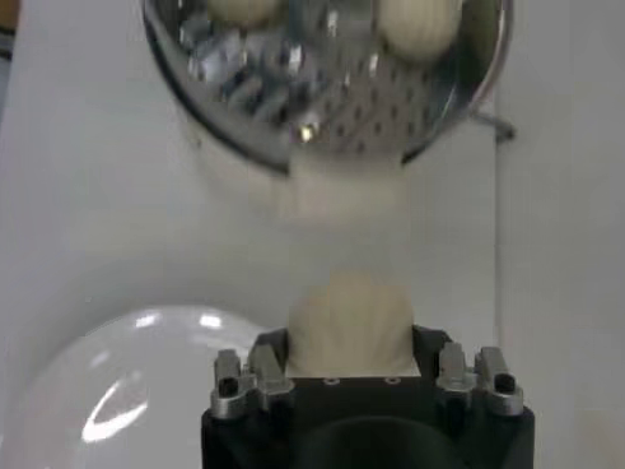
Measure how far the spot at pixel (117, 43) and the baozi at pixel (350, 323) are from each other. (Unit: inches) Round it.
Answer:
It comes to 18 in.
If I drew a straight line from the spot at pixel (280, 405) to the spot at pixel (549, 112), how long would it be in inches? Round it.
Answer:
Just about 25 in.
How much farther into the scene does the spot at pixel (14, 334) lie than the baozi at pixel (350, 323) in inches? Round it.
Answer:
It's 8 in deeper.
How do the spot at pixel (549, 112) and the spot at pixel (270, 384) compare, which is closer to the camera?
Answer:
The nearer one is the spot at pixel (270, 384).
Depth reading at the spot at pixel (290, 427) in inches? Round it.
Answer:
About 6 in from the camera.
